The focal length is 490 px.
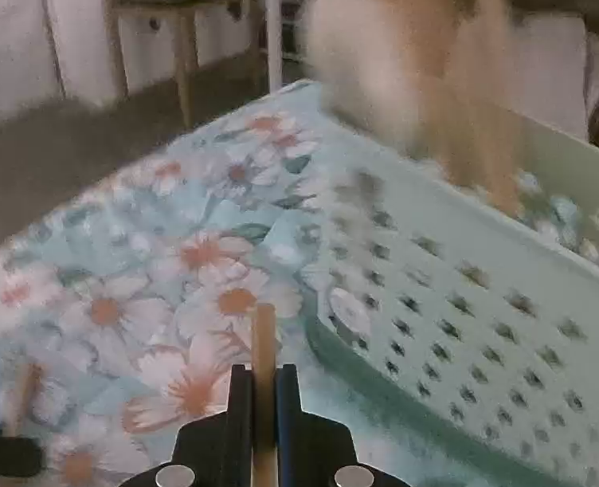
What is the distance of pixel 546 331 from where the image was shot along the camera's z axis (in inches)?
5.39

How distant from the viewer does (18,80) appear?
1587 millimetres

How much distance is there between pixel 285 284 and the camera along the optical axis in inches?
10.92

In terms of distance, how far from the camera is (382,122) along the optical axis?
6.24 inches

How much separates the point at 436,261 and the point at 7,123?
1.928 metres

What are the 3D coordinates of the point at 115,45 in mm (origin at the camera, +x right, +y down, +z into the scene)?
(-628, -697, 1530)

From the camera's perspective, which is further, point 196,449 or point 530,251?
point 530,251

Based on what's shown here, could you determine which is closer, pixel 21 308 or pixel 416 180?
pixel 416 180

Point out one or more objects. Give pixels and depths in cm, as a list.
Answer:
- basket (481, 329): 15.7 cm

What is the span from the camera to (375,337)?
20.4cm

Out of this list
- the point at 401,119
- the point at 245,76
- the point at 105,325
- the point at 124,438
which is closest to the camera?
the point at 401,119

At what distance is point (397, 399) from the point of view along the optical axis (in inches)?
8.54

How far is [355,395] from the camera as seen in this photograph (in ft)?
0.743

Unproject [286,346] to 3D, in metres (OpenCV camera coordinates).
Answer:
(-0.006, 0.052, 0.246)

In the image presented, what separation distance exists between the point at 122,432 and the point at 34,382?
0.060 metres

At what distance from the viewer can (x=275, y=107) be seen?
48.0 centimetres

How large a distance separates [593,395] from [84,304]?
0.251 meters

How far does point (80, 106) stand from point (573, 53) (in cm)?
173.1
